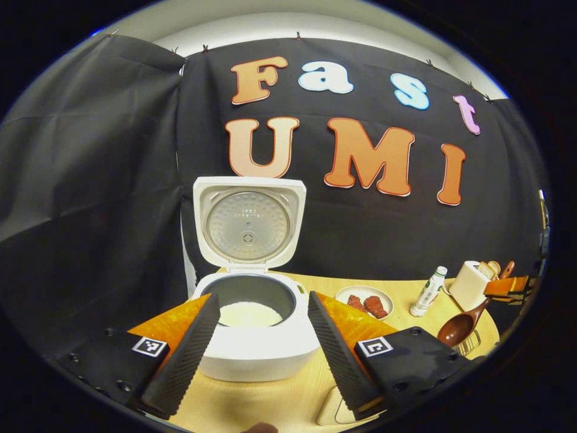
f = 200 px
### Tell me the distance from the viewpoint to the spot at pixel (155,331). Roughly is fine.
About 3 inches from the camera.

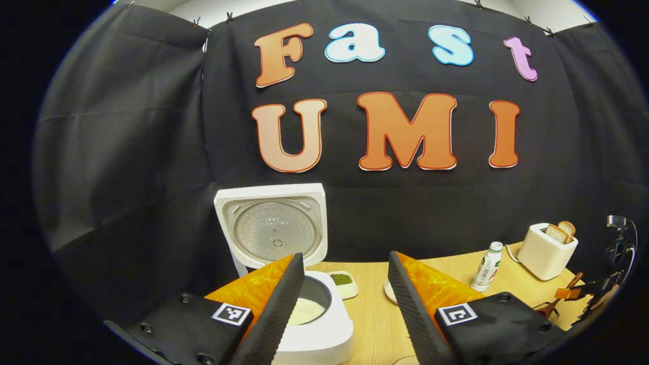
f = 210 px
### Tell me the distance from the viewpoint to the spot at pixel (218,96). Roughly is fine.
About 33 inches from the camera.

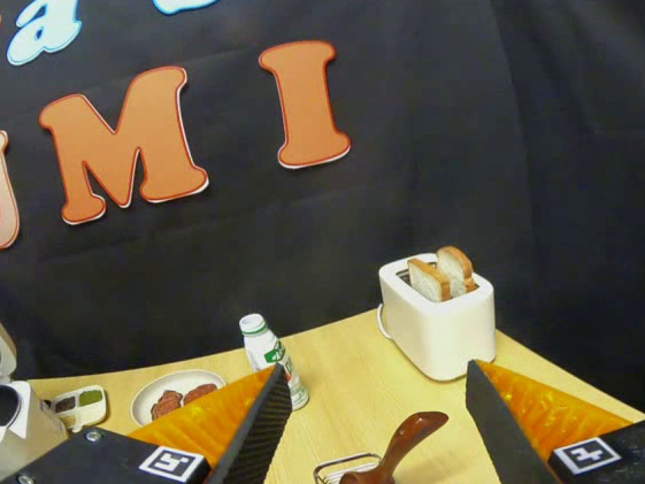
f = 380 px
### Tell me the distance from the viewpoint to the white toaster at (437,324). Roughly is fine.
About 18 inches from the camera.

